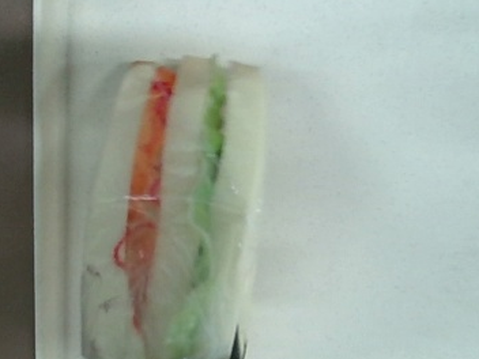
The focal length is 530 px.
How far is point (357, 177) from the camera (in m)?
0.228
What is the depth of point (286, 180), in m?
0.227
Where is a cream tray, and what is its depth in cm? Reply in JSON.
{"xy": [427, 147], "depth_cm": 22.5}
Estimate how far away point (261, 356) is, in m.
0.253
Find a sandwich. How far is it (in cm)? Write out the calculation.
Position in the image: (170, 256)
Edge pixels: (83, 270), (248, 286)
Size in the image = √((248 − 83)² + (286 − 270)²) = 166 px
Real size ≈ 4.1 cm
Distance = focal length × real size ÷ size in the image = 530 × 4.1 ÷ 166 = 13.1 cm
